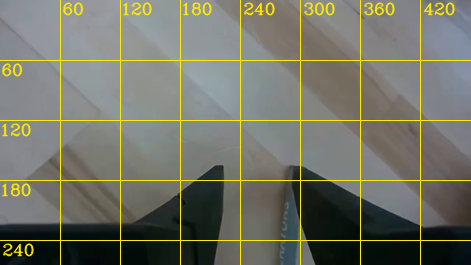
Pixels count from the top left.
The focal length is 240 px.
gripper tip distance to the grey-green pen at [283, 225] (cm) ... 3.6
